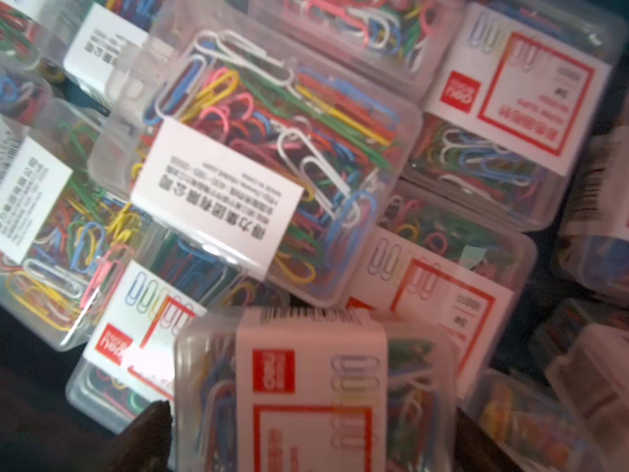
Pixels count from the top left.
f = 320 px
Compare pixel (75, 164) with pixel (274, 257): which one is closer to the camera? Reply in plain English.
Pixel (274, 257).
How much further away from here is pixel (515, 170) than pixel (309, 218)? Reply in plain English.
That's about 26 millimetres.
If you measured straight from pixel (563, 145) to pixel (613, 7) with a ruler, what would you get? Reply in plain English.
That's roughly 54 millimetres.
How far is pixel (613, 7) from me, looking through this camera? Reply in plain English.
Somewhere near 113 millimetres.
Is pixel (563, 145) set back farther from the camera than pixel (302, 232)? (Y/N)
Y
